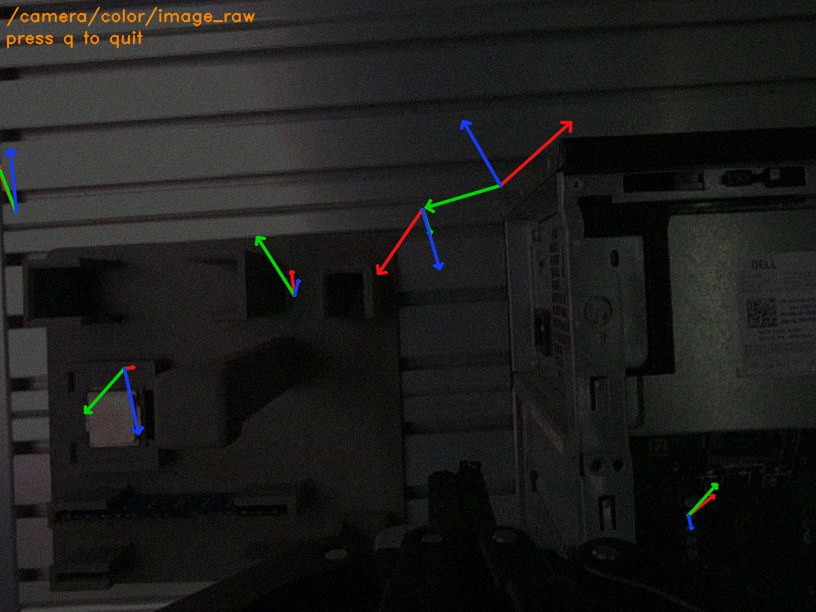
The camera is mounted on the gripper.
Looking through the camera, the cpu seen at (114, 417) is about 34 centimetres away.
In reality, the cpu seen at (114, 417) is 3 centimetres wide.
